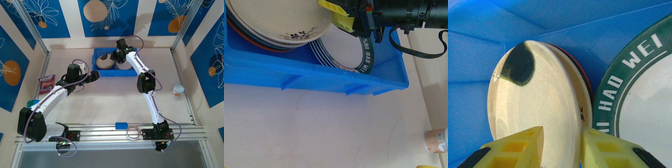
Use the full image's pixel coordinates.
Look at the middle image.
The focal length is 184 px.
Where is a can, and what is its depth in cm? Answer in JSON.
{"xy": [437, 141], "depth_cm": 55.2}
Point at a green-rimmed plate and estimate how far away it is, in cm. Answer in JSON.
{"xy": [364, 52], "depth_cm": 42.1}
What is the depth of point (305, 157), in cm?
29.6
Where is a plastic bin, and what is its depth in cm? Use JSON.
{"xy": [308, 75], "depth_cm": 22.3}
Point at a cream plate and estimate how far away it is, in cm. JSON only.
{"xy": [275, 19], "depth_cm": 28.0}
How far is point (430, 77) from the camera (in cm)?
69.6
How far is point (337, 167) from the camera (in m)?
0.332
